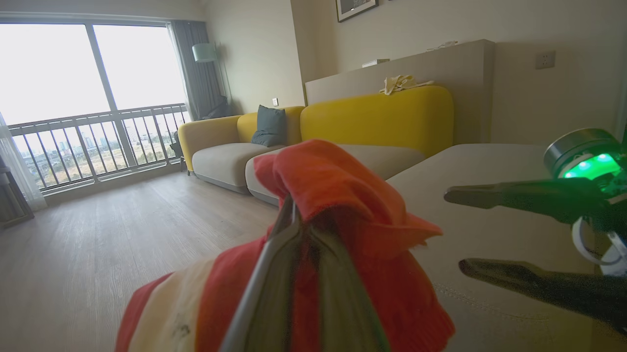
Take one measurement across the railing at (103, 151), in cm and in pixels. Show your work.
Physical size ≈ 80.1 cm
Endpoints: (98, 113), (107, 176)
Size in pixels = √((107 - 98)² + (176 - 113)²) = 64 px
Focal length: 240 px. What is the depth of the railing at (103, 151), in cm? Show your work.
Depth = focal length × physical size / size in pixels = 240 × 80.1 / 64 = 300.4 cm
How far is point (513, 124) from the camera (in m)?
1.46
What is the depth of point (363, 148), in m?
1.38
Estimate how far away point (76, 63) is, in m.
2.79
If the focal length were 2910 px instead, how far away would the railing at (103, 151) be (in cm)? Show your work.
Depth = focal length × physical size / size in pixels = 2910 × 80.1 / 64 = 3642.0 cm
